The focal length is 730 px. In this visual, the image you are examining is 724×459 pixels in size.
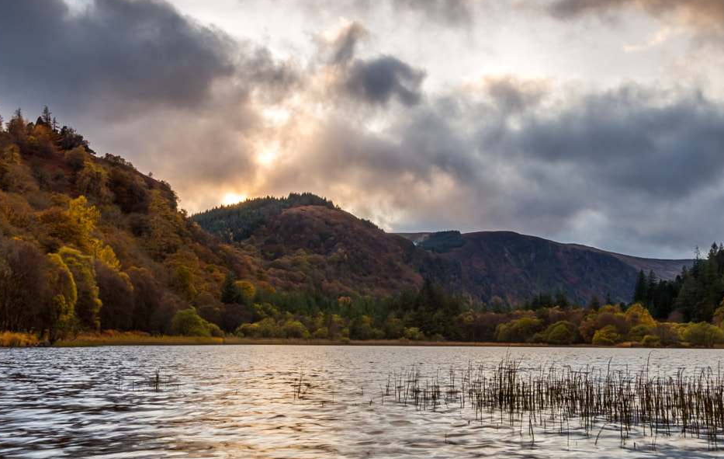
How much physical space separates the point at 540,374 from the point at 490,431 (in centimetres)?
2780

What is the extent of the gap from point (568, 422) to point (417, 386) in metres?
11.2

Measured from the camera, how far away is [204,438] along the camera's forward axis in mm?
17178

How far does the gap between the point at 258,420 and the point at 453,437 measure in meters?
5.78

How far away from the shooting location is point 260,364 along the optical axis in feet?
206

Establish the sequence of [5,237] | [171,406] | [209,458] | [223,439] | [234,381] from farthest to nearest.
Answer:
[5,237] → [234,381] → [171,406] → [223,439] → [209,458]

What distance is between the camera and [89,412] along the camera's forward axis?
21.6 metres

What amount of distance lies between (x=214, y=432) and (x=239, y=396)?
36.9 ft

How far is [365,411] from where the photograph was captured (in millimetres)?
24976

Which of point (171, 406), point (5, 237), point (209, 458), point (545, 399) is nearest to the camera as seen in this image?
point (209, 458)

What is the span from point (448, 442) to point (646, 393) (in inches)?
442

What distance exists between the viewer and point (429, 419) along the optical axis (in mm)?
22784

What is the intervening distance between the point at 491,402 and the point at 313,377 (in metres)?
18.3

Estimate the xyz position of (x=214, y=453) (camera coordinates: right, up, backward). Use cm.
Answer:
(-299, -449, -1508)

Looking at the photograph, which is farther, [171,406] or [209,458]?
[171,406]

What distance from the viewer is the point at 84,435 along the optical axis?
17000mm

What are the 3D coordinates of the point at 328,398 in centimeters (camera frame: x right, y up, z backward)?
(-134, -664, -2945)

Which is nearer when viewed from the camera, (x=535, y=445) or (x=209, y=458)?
(x=209, y=458)

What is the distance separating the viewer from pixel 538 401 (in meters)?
27.3

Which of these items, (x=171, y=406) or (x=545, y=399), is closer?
(x=171, y=406)

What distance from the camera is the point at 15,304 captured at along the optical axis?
78394mm

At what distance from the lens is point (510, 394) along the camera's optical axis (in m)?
26.9

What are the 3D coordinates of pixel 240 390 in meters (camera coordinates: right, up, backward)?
(-5.34, -7.00, -32.60)
